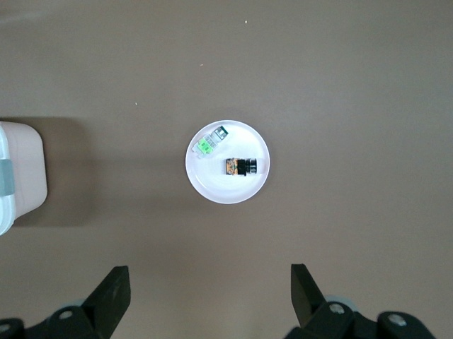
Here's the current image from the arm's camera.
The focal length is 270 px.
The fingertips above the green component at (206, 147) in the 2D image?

No.

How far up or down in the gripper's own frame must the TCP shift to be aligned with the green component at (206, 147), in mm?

You'd move 59 millimetres up.

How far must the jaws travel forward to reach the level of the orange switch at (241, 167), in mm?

Around 431 millimetres to go.

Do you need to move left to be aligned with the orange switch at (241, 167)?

no

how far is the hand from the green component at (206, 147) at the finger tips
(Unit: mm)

That's about 437 millimetres.

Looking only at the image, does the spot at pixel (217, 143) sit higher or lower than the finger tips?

In the image, the spot at pixel (217, 143) appears higher than the finger tips.

